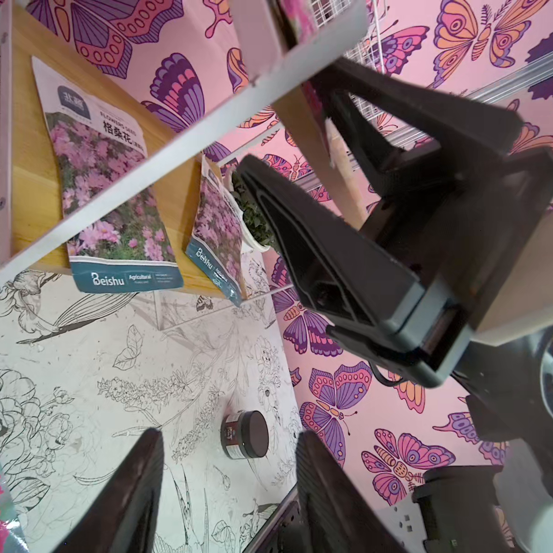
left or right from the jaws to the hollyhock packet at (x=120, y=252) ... left
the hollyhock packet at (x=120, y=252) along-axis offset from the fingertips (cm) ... 15.7
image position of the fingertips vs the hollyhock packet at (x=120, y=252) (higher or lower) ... lower
